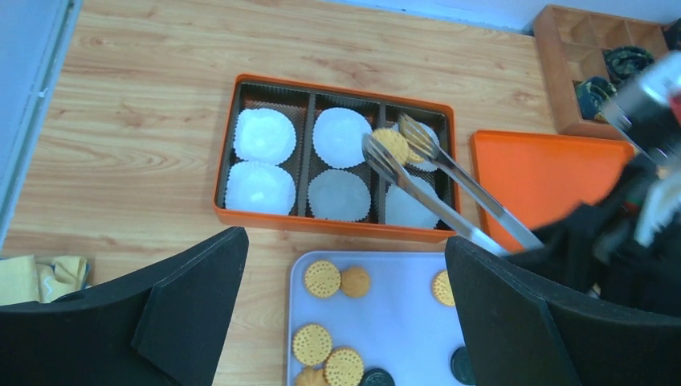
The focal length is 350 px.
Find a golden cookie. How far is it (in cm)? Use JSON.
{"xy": [313, 343], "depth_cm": 41.6}
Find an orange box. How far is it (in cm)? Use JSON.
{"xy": [296, 98], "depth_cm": 50.3}
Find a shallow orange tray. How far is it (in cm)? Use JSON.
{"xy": [544, 173], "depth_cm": 58.4}
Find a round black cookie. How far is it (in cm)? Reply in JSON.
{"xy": [459, 363], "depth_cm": 44.4}
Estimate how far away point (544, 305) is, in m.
0.076
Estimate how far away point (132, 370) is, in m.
0.073
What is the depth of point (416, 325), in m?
0.457
